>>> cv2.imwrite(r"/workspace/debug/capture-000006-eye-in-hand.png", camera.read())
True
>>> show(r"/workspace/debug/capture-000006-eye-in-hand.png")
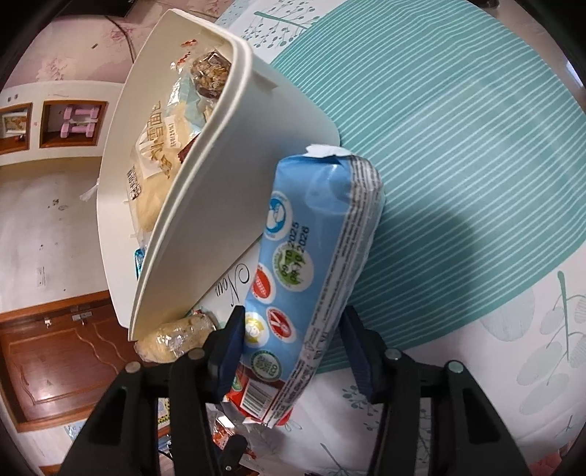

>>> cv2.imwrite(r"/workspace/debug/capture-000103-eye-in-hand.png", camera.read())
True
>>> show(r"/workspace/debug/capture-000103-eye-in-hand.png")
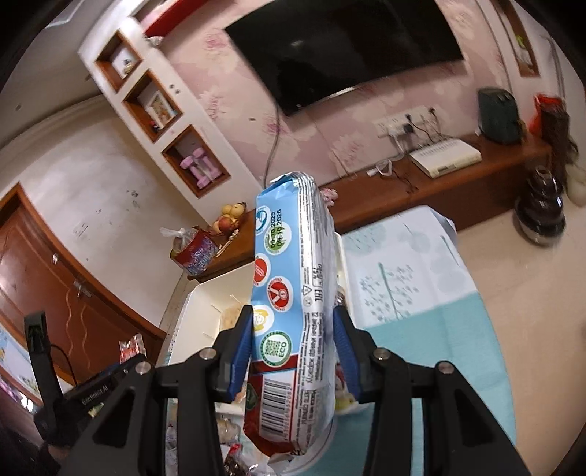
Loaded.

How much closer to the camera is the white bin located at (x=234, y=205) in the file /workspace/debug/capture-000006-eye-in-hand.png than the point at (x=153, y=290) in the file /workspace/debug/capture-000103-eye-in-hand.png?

70.6 inches

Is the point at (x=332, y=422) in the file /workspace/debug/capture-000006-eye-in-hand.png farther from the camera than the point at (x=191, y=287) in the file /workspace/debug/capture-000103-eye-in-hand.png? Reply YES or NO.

NO

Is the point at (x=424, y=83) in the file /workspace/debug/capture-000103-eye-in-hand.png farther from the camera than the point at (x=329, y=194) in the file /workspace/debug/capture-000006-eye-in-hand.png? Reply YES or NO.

YES

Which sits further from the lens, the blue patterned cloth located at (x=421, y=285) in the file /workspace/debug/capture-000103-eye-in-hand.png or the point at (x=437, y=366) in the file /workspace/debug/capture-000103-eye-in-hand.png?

The blue patterned cloth located at (x=421, y=285) in the file /workspace/debug/capture-000103-eye-in-hand.png

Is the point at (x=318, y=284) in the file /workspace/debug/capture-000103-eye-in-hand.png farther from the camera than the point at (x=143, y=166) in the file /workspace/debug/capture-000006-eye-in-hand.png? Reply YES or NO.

NO

